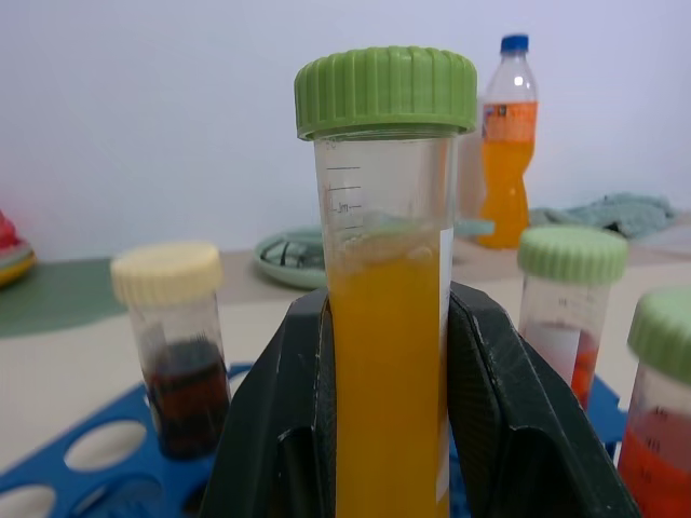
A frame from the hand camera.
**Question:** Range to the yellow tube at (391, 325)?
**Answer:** 7.9 cm.

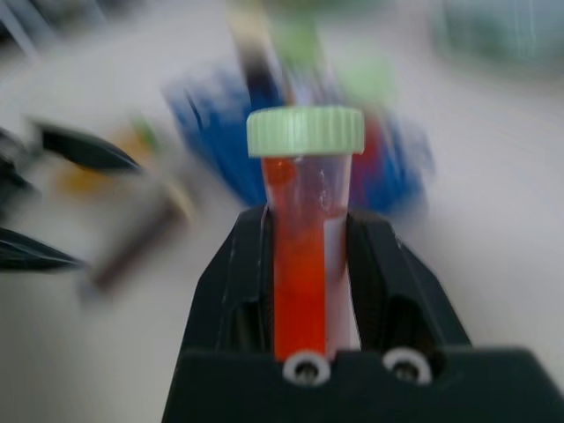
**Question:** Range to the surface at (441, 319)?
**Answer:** 6.4 cm.

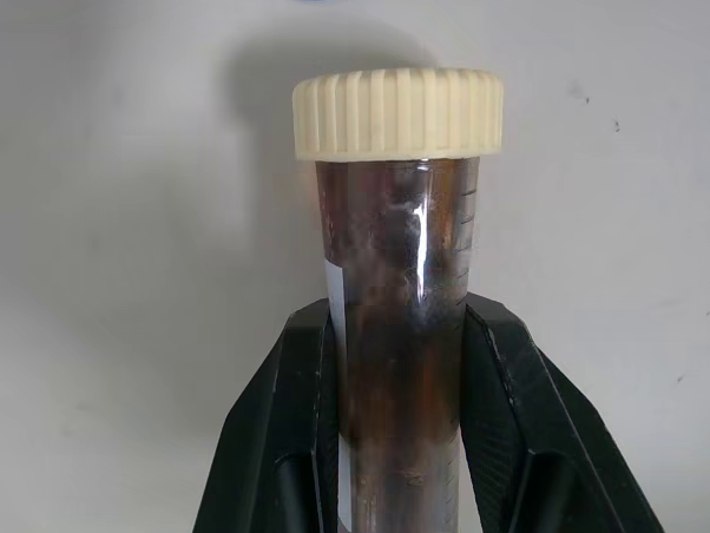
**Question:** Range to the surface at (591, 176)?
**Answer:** 10.1 cm.

